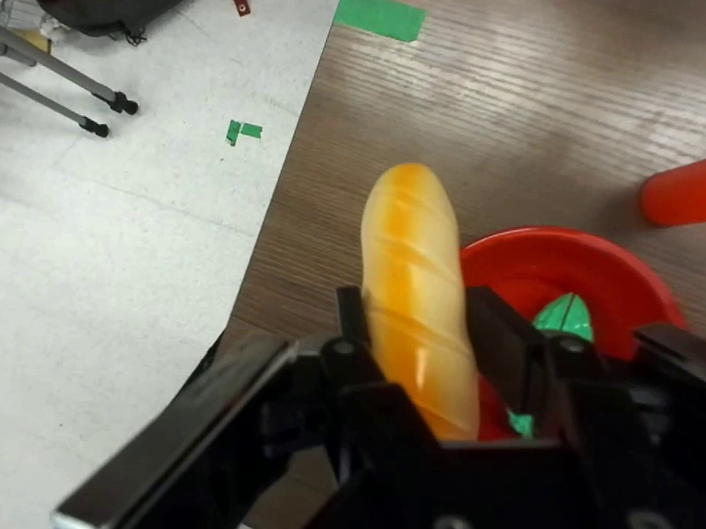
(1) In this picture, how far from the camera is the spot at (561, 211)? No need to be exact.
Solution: about 371 mm
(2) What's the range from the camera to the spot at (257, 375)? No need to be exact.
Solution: about 112 mm
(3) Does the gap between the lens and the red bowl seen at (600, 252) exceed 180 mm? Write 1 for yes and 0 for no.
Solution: 1
